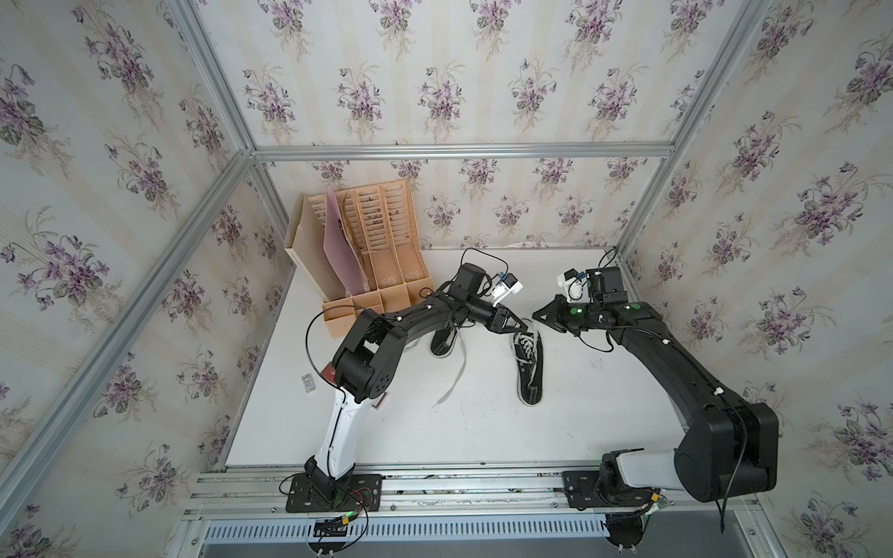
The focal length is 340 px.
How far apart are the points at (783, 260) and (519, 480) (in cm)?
72.8
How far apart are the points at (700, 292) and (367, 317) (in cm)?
88.3
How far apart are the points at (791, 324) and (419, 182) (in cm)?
96.1
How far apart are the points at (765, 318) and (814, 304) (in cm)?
10.3
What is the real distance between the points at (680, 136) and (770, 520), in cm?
93.1
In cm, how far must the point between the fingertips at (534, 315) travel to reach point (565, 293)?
11.3
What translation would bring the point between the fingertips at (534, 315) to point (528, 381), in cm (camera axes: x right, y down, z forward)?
-0.4, 17.7, 4.8
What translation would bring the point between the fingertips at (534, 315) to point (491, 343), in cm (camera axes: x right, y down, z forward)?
-8.5, 9.6, 15.0
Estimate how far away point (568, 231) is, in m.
1.237
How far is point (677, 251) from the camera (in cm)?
100.3
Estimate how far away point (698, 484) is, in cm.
43.7
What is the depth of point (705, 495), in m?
0.428
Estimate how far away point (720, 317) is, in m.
0.858
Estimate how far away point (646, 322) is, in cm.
57.2
